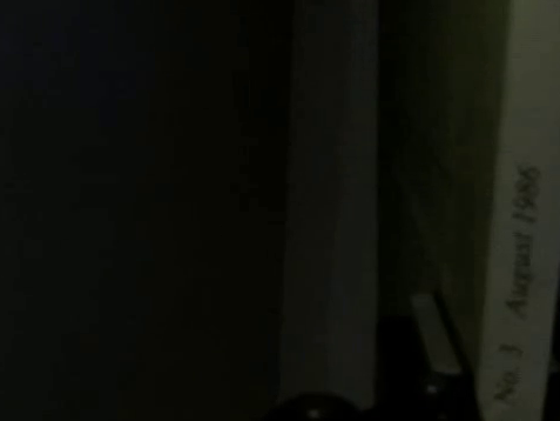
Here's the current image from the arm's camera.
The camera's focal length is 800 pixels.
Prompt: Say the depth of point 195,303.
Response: 25.9 cm.

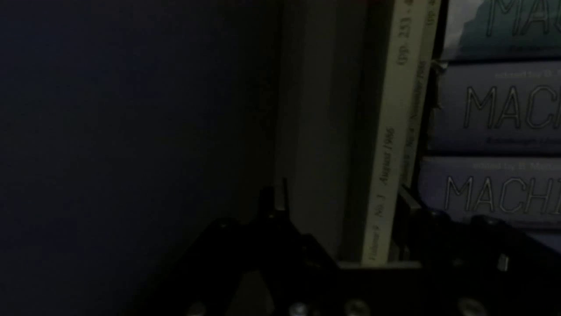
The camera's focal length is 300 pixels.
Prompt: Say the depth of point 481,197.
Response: 15.2 cm.

